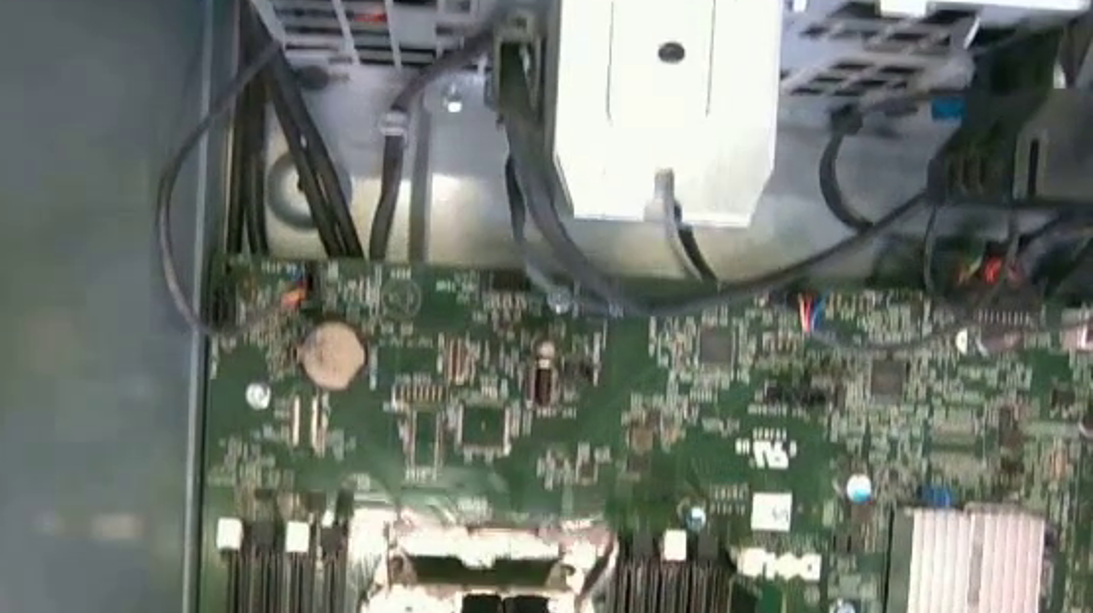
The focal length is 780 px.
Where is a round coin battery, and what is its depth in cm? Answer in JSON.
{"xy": [333, 352], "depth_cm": 24.2}
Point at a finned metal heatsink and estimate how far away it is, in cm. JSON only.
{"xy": [968, 576], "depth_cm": 25.0}
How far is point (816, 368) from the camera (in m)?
0.254
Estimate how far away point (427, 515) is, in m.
0.251
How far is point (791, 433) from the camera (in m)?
0.254
